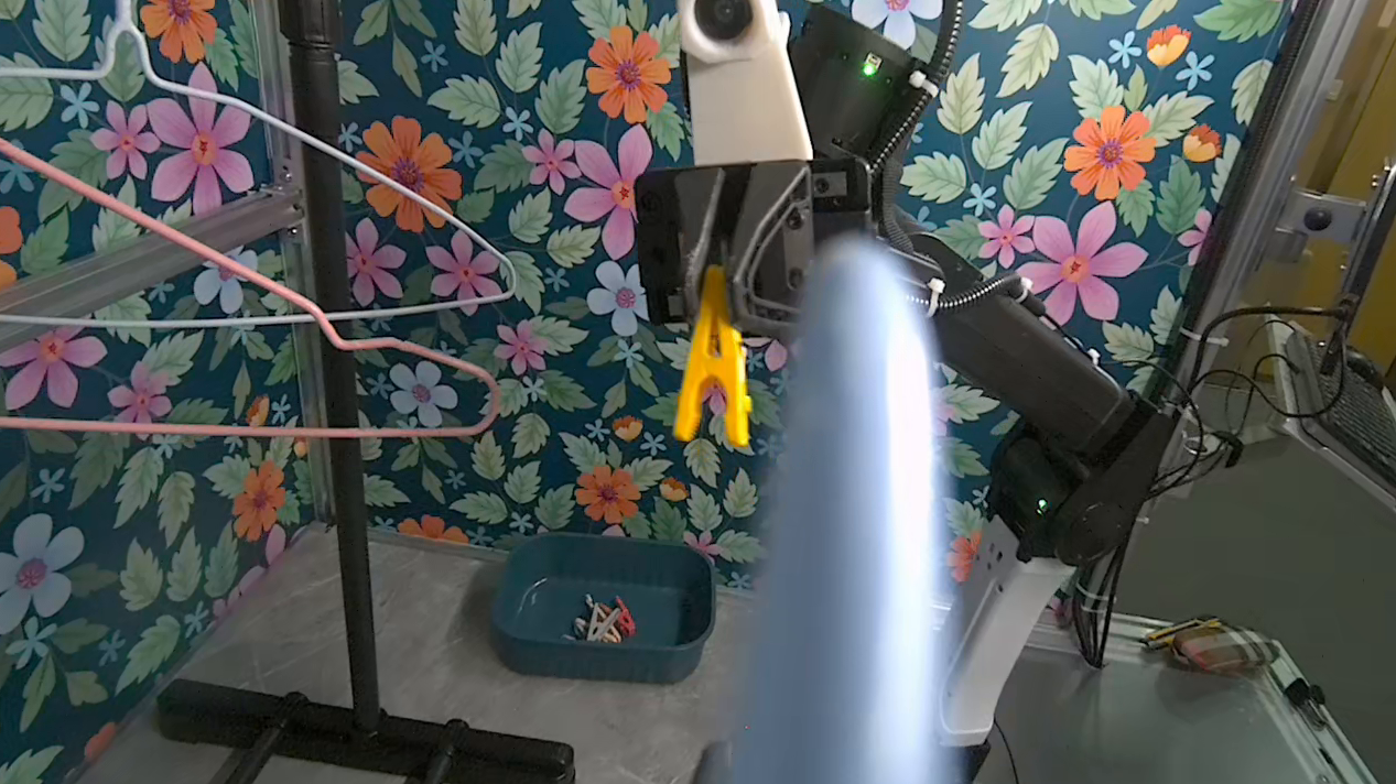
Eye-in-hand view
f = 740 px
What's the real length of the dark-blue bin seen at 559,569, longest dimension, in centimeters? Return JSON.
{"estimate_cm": 26.0}
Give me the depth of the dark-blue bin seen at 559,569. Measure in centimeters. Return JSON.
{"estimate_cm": 94.5}
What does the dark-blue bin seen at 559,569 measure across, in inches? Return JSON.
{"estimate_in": 6.7}
